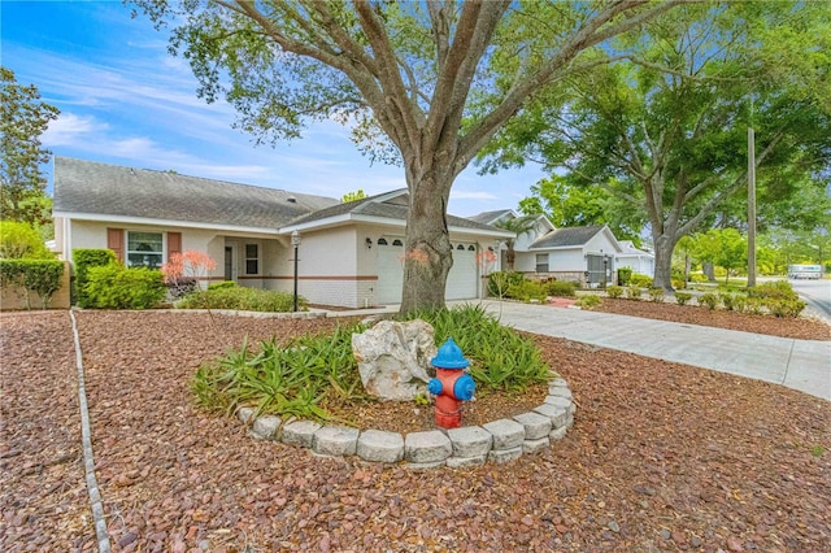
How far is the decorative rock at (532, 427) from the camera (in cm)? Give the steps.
Edge pixels: (515, 420), (550, 420)
Real size ~ 26.3 cm
Size in pixels = 550 - 515 = 35 px
Focal length ~ 370 px
Distance = focal length * real size / size in pixels = 370 * 26.3 / 35 = 278.0 cm
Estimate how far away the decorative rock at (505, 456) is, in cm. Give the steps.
Edge pixels: (488, 458), (522, 453)
Real size ~ 23.8 cm
Size in pixels = sqrt((522 - 488)**2 + (458 - 453)**2) = 34 px
Distance = focal length * real size / size in pixels = 370 * 23.8 / 34 = 259.0 cm
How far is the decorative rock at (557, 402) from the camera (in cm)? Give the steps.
Edge pixels: (544, 400), (573, 404)
Real size ~ 24.9 cm
Size in pixels = sqrt((573 - 544)**2 + (404 - 400)**2) = 29 px
Distance = focal length * real size / size in pixels = 370 * 24.9 / 29 = 317.7 cm
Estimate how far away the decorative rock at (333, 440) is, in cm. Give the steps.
Edge pixels: (313, 440), (357, 440)
Real size ~ 29.9 cm
Size in pixels = 357 - 313 = 44 px
Distance = focal length * real size / size in pixels = 370 * 29.9 / 44 = 251.4 cm
